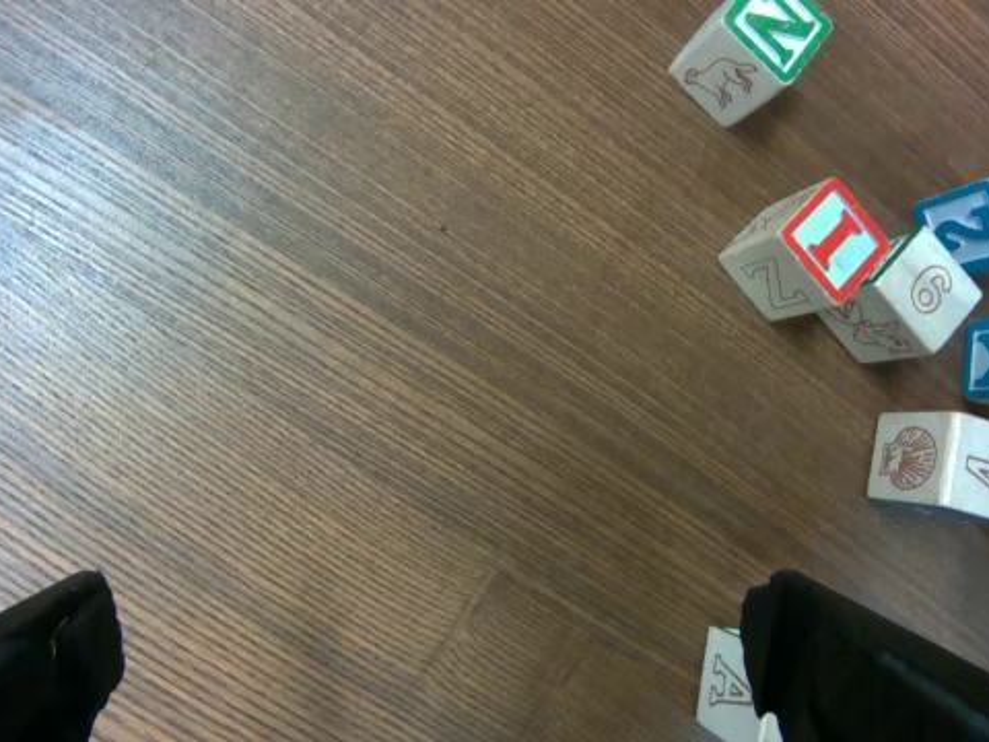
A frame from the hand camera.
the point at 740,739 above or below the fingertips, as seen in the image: Below.
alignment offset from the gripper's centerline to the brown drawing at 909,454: Right: 15.4 cm, down: 4.7 cm.
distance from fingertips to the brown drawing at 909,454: 19.7 cm.
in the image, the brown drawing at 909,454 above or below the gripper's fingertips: Above.
